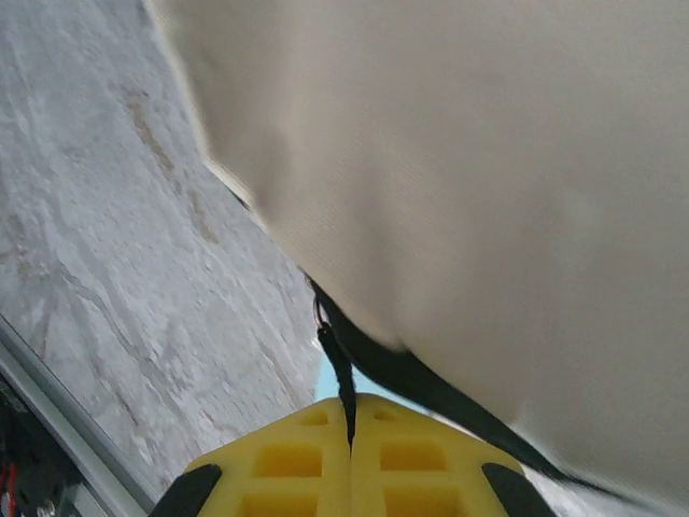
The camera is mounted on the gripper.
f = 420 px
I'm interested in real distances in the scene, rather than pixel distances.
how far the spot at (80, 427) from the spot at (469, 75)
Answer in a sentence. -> The Euclidean distance from the spot at (80, 427) to the spot at (469, 75) measures 33.7 centimetres.
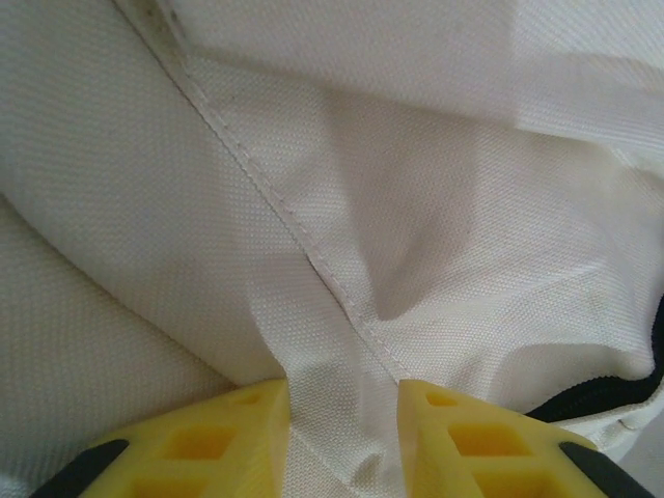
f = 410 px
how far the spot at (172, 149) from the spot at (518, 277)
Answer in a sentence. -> The Euclidean distance from the spot at (172, 149) to the spot at (518, 277) measures 8.5 centimetres.
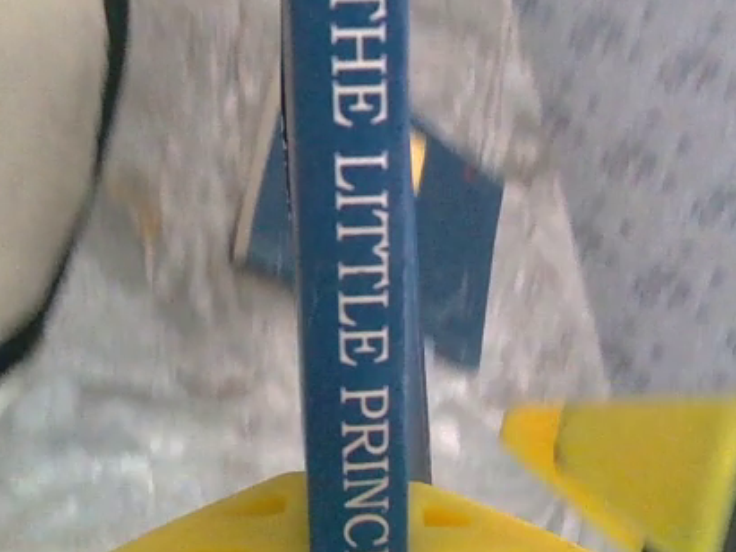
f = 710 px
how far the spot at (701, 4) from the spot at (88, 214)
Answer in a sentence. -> The Euclidean distance from the spot at (701, 4) to the spot at (88, 214) measures 51.2 centimetres.
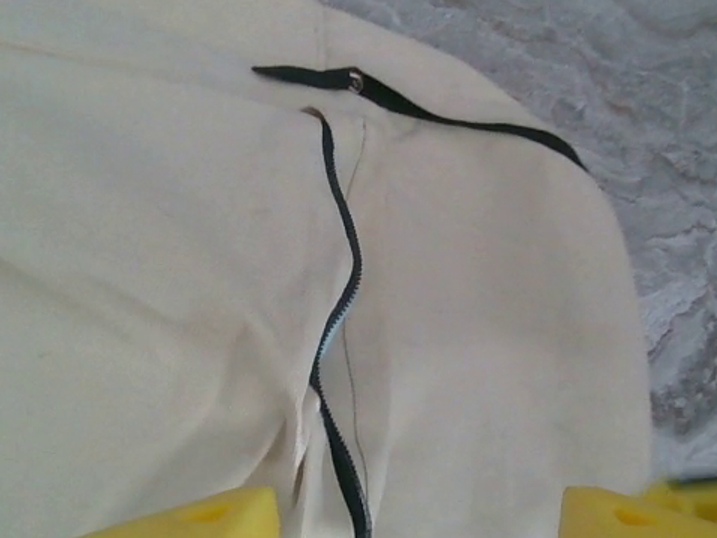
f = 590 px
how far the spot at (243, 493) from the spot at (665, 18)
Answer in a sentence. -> The Euclidean distance from the spot at (243, 493) to the spot at (665, 18) measures 52.4 centimetres.
